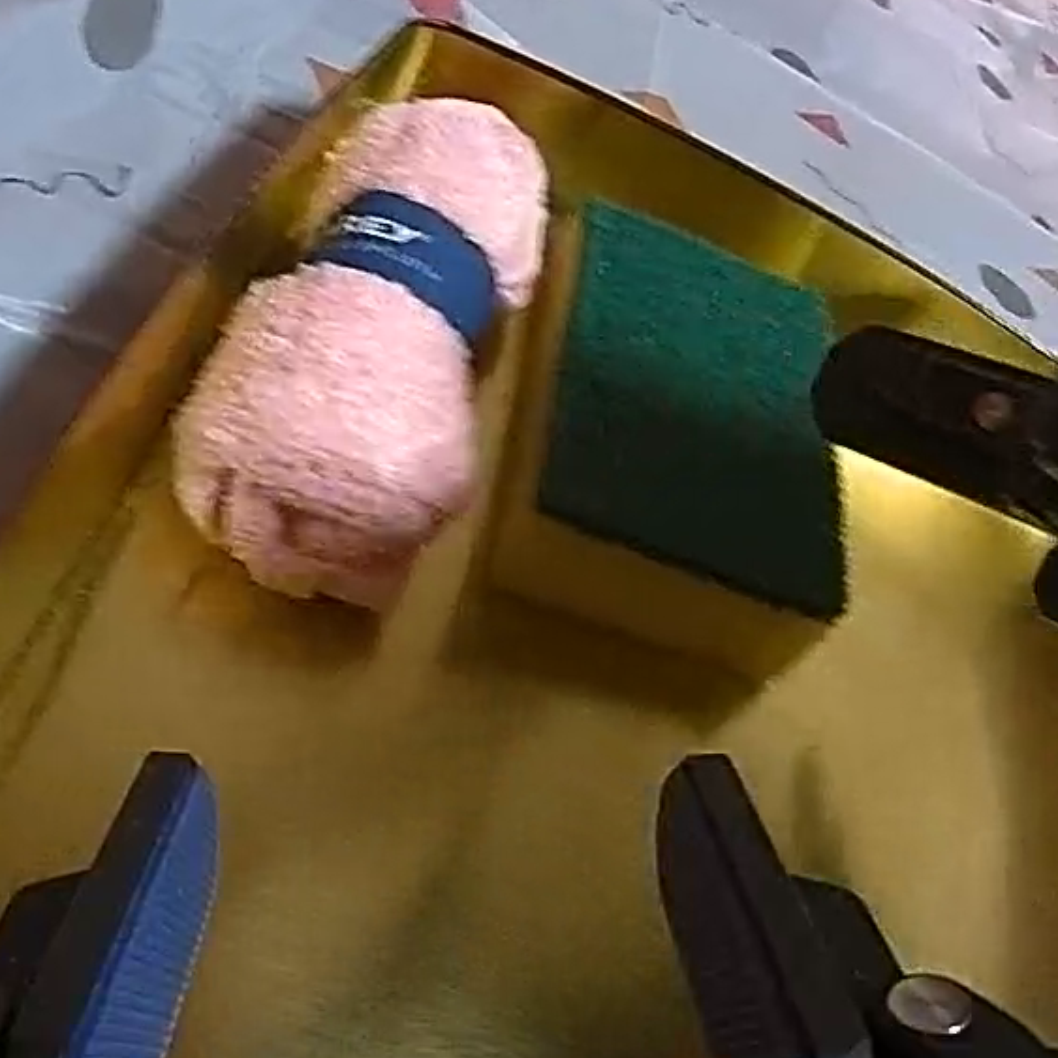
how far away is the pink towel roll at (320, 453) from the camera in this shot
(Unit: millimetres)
The camera is 199 millimetres from the pink towel roll at (320, 453).
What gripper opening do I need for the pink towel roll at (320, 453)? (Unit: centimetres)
That'd be about 4.6 centimetres.
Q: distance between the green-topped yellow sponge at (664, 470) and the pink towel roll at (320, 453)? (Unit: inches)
I get 2.8 inches.
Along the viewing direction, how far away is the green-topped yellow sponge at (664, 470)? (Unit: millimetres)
Looks like 226 millimetres.
